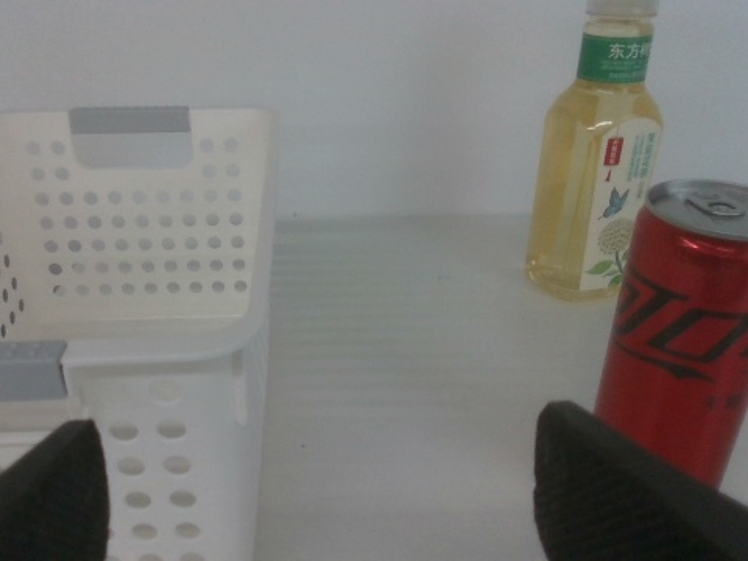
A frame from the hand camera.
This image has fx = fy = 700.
1. gripper pushed 10 centimeters where it points... still short of the dustbin at <173, 234>?
yes
2. Sideways move to line up with the dustbin at <173, 234>, please. A rough figure will do.
9 centimeters left
